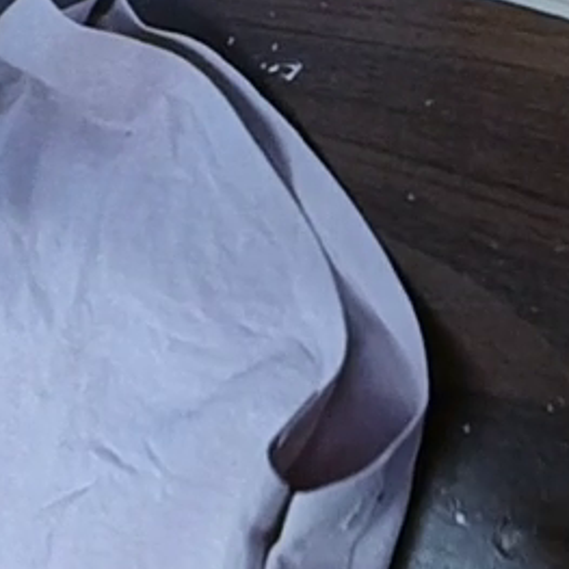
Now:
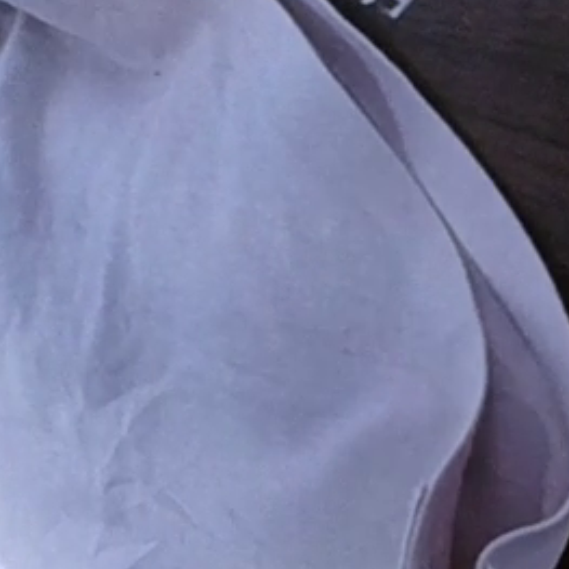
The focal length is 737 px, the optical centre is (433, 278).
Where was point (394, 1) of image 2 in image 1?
[289, 69]
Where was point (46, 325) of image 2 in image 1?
[23, 314]
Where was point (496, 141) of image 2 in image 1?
[350, 154]
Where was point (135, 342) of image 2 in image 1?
[96, 317]
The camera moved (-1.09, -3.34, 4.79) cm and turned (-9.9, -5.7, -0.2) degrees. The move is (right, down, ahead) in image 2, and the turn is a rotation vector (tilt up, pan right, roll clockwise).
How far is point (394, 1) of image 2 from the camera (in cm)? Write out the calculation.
Match in image 1: (289, 69)
Lens distortion: too large to triangulate
Depth by eye ≈ 10.6 cm
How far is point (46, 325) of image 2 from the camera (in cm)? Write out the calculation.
Match in image 1: (23, 314)
Lens distortion: too large to triangulate
Depth by eye ≈ 14.7 cm
